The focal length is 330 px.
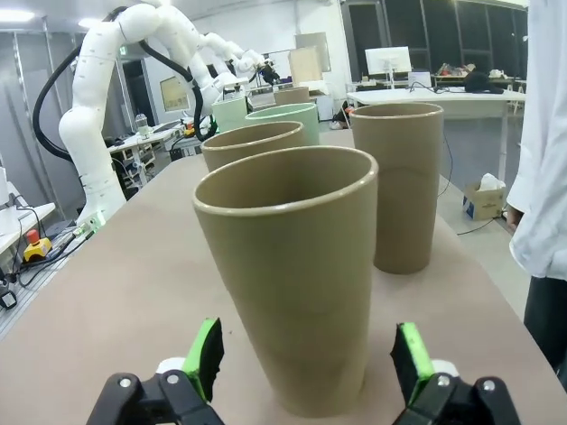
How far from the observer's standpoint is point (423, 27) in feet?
16.454

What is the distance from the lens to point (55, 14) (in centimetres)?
288.5

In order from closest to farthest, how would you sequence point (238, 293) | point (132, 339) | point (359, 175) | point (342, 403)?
point (238, 293), point (359, 175), point (342, 403), point (132, 339)

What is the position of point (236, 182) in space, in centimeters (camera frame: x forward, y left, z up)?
(18.2, 2.7, 1.7)

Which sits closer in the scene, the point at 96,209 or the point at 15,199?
the point at 96,209

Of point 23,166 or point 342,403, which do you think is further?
point 23,166

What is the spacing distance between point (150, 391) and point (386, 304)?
0.243 metres

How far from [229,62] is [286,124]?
2.397 metres

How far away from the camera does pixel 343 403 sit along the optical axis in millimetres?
187

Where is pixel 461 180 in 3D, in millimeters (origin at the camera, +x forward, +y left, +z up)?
(2589, -1595, 304)

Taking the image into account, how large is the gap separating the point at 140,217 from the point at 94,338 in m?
0.345

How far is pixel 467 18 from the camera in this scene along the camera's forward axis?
4.766 meters

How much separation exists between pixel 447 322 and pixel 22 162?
4236 mm

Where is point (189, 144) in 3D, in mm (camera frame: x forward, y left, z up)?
(2318, 705, 510)

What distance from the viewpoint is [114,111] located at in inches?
186.83

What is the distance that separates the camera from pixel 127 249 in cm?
48.4

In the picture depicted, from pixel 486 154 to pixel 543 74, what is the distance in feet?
10.654

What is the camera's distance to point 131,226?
22.46 inches

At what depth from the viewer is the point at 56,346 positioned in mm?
287

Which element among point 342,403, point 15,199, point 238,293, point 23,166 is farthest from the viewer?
point 23,166

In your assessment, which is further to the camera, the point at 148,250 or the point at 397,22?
the point at 397,22

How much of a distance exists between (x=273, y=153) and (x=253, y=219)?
3.28 inches

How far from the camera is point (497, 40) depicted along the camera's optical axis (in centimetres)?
478.4
